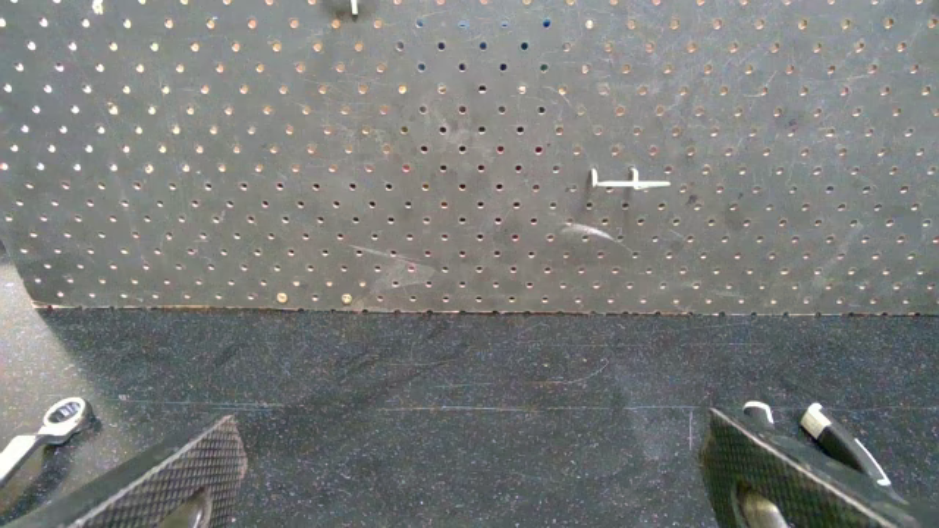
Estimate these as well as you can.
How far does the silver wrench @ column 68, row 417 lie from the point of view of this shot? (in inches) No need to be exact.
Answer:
Around 11 inches.
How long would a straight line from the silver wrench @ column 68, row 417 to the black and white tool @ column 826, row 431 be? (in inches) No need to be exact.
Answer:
Around 17 inches.
